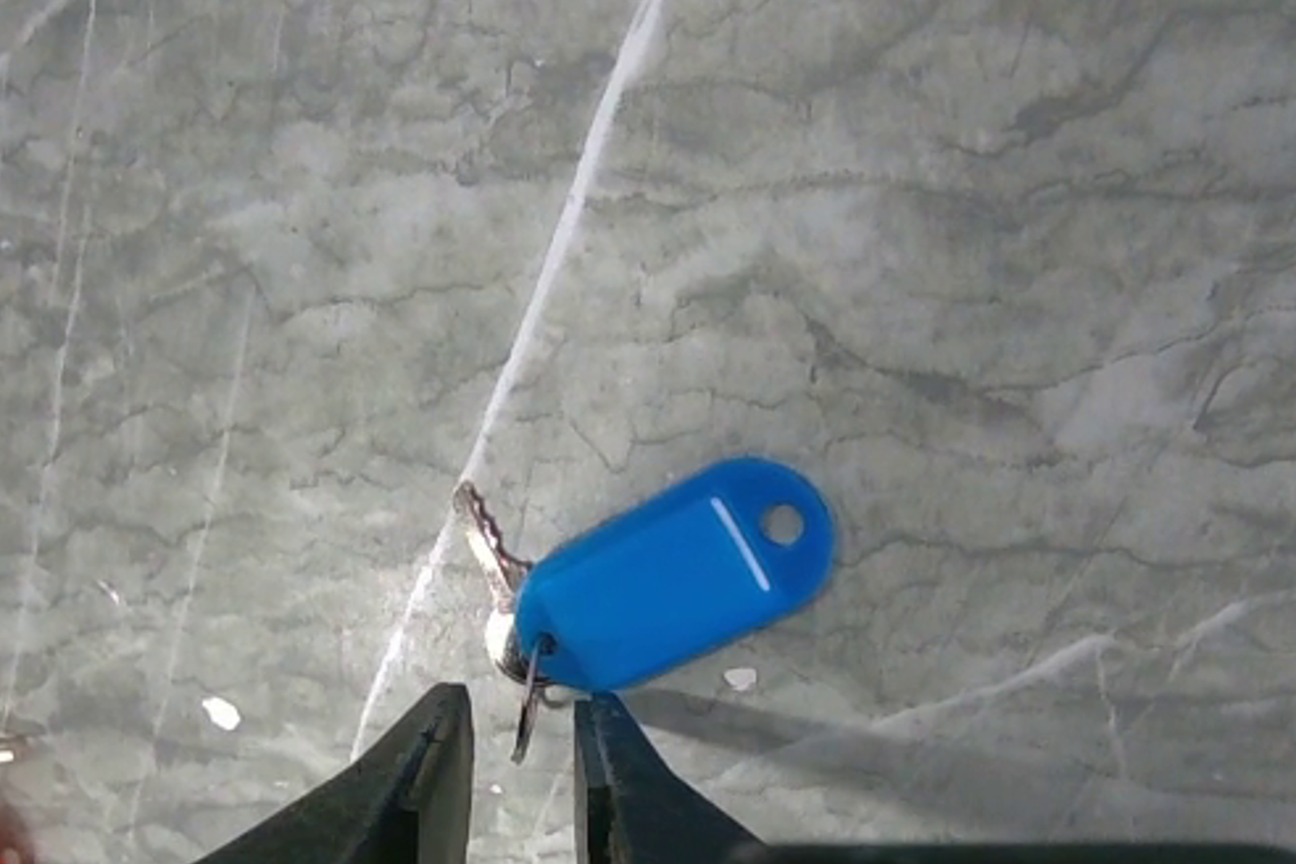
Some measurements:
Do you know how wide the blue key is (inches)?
0.8 inches
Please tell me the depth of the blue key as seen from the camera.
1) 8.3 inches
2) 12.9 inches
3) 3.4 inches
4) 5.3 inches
4) 5.3 inches
